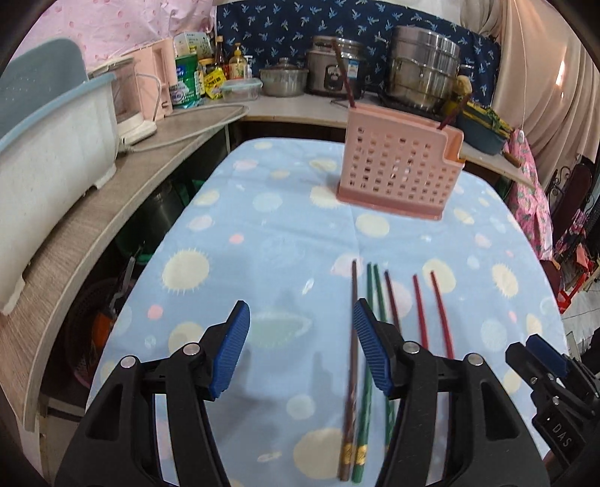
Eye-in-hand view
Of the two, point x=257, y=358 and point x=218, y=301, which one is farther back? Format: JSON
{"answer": "point x=218, y=301"}
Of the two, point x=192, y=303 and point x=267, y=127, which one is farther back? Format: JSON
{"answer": "point x=267, y=127"}
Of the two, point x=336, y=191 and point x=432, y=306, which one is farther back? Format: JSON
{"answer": "point x=336, y=191"}
